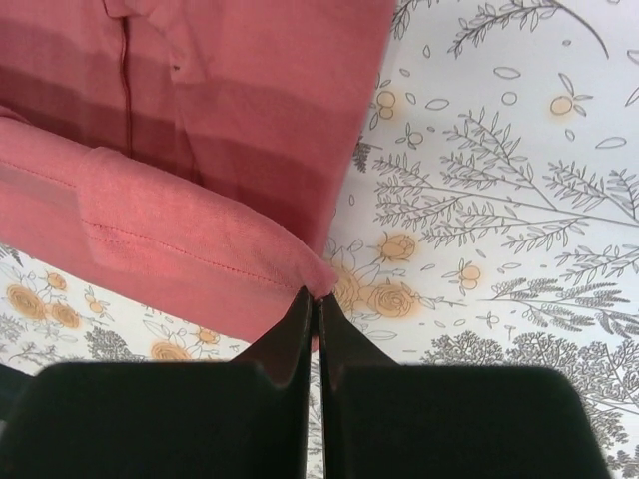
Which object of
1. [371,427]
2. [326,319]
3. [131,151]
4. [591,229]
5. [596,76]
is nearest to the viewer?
[371,427]

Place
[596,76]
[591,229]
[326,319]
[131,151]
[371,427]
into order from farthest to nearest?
[131,151] > [591,229] > [596,76] > [326,319] > [371,427]

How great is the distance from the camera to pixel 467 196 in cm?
20.4

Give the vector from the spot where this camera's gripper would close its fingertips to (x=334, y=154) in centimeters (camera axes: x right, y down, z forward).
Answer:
(0.9, -6.5, 5.1)

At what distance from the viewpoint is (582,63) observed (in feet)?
0.540

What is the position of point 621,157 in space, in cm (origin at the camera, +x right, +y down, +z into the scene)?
(13.8, -4.0, 17.8)

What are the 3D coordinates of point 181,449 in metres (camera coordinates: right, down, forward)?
(-0.011, 0.016, 0.030)

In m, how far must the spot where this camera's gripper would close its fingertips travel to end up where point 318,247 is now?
0.082

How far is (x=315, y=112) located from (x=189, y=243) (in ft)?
0.288

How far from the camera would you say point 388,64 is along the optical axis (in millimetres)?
183

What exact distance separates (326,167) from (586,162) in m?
0.124

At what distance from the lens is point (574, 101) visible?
0.172 meters

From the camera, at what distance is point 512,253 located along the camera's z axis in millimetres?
214

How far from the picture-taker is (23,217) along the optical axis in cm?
20.7

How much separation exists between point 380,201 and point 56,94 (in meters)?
0.196

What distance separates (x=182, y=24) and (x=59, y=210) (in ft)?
0.357

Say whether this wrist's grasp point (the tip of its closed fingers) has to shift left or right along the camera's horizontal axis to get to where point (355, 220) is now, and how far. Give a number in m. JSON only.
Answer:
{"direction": "right", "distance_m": 0.022}

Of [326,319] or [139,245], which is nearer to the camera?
[326,319]

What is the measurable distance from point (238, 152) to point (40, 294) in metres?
0.258

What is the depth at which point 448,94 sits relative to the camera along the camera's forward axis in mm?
183

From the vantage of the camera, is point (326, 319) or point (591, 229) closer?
point (326, 319)

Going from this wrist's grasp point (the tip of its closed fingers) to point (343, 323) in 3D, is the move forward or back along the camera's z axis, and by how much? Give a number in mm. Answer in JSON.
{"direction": "back", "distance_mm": 46}

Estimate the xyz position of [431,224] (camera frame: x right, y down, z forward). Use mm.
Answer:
(62, -11, 217)

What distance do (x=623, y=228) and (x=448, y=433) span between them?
0.216 meters

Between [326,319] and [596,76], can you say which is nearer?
[326,319]

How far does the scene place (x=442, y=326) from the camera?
24.9cm

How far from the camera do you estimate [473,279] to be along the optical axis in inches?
8.97
